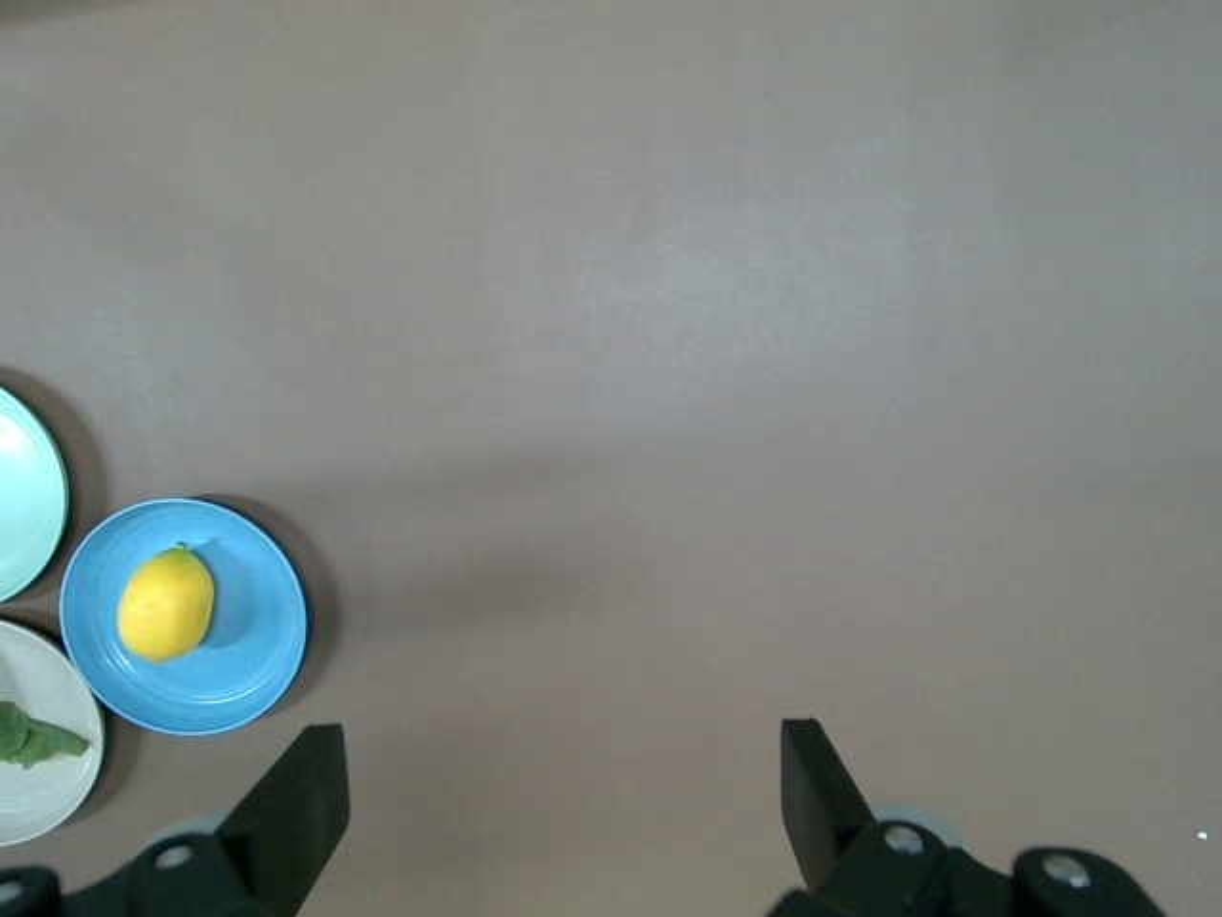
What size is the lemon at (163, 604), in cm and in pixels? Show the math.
Physical size ≈ 7.2 cm
Edges: (133, 573), (200, 641)
Apparent size = √((200 − 133)² + (641 − 573)²) = 95 px
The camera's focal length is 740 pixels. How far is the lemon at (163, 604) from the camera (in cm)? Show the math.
Depth = focal length × physical size / apparent size = 740 × 7.2 / 95 = 56.1 cm
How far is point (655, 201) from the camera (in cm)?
57.6
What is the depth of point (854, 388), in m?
0.594
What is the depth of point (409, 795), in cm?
63.7
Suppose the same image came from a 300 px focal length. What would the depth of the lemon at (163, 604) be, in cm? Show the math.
Depth = focal length × physical size / apparent size = 300 × 7.2 / 95 = 22.7 cm
